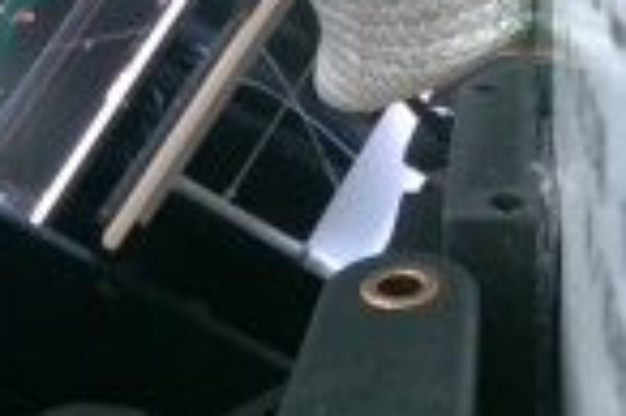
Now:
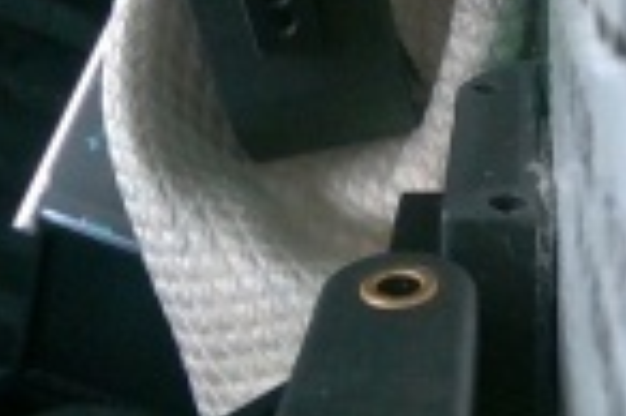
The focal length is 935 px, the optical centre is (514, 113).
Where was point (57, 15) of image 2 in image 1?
out of view
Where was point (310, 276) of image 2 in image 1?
hidden
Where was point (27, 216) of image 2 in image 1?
out of view
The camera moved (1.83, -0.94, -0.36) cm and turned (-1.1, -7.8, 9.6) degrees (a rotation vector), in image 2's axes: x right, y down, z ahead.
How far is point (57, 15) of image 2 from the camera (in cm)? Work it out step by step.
Match in image 1: out of view, so can't triangulate
Depth: about 196.2 cm
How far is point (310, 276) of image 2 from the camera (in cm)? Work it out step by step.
Match in image 1: hidden, so can't triangulate
Depth: about 13.6 cm
